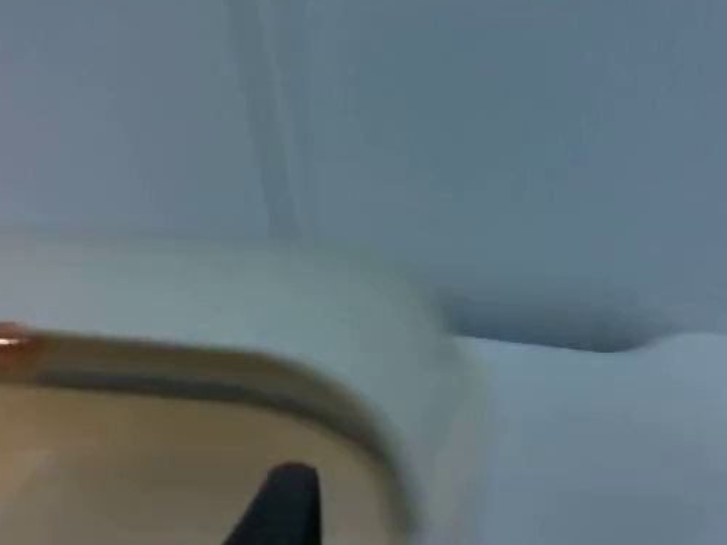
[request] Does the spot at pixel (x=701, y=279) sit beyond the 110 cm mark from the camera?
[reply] no
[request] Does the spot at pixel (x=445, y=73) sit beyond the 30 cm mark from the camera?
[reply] yes
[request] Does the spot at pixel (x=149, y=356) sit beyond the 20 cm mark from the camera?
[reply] yes
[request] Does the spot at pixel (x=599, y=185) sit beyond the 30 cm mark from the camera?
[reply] yes
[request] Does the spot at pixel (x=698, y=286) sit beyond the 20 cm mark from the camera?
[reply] yes
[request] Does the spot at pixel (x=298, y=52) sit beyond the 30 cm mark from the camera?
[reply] yes
